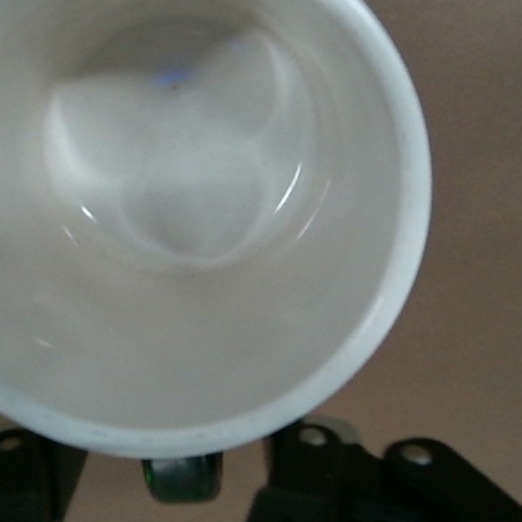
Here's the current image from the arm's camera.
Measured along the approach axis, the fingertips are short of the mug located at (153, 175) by 0.019 metres.
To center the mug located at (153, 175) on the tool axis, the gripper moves 0.008 metres left and 0.058 metres up.
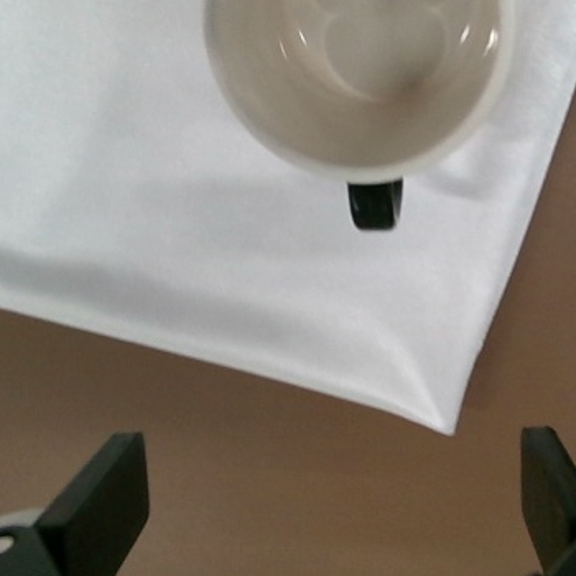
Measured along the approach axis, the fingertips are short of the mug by 0.120 metres.
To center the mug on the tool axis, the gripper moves 0.004 metres right and 0.129 metres up.
